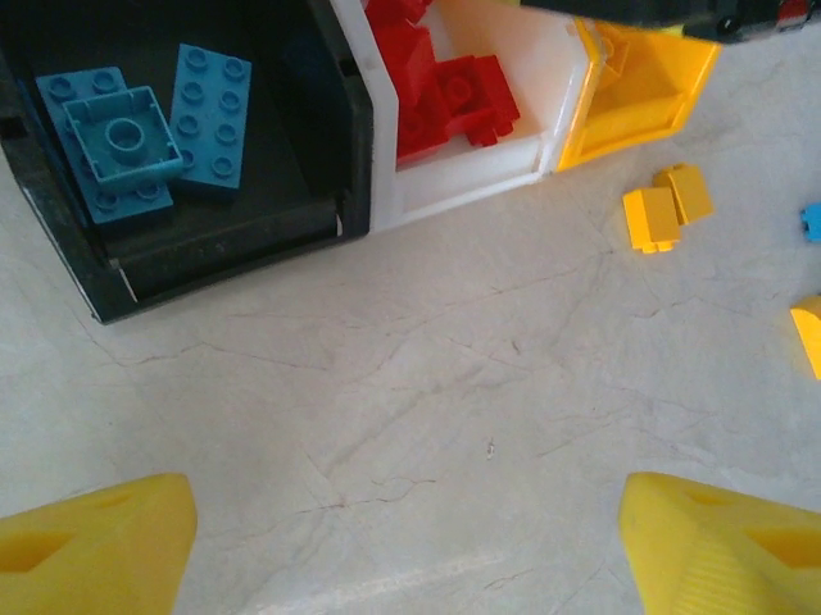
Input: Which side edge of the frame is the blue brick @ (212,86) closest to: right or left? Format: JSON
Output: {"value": "left"}
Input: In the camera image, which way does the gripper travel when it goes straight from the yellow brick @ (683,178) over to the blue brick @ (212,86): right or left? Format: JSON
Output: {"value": "left"}
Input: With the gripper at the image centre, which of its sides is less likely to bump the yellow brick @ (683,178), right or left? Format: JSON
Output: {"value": "left"}
